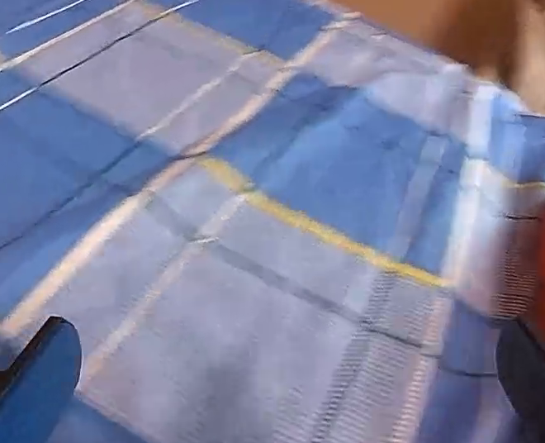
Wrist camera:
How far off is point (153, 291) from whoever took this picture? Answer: Approximately 226 millimeters
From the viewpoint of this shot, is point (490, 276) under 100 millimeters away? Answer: Nope
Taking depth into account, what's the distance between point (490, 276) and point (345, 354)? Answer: Approximately 118 millimeters
